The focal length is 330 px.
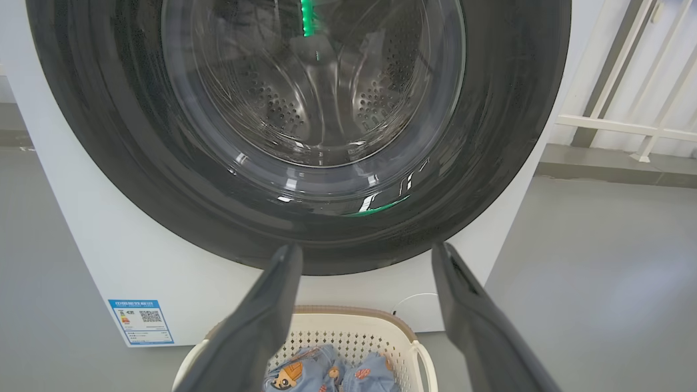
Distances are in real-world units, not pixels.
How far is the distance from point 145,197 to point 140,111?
8.9cm

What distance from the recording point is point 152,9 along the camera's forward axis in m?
0.293

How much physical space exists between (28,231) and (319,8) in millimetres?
874

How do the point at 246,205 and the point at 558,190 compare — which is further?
the point at 558,190

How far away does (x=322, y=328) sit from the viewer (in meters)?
0.490

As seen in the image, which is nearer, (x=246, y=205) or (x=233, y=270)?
(x=246, y=205)

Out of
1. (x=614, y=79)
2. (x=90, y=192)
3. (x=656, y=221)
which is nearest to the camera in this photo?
(x=90, y=192)

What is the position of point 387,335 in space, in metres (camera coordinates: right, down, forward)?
(0.058, 0.206, 0.474)

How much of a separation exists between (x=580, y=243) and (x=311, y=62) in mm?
948

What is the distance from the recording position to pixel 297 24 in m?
0.339

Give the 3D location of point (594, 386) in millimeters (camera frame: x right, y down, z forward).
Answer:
(434, 338, 527)

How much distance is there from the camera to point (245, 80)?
0.364 m

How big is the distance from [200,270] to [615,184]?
158.1cm

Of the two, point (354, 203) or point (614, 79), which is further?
point (614, 79)

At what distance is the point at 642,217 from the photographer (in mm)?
1049

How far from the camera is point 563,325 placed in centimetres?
63.9

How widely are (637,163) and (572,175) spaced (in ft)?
1.053

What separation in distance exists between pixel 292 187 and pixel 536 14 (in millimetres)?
313

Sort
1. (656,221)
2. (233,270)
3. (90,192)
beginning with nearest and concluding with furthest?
(90,192)
(233,270)
(656,221)

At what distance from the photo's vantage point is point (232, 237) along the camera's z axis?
38.7 centimetres

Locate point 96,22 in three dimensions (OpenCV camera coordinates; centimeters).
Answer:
(-20.8, -14.4, 27.8)

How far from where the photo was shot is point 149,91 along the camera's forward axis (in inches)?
12.67

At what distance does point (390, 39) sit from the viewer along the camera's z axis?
1.137 ft
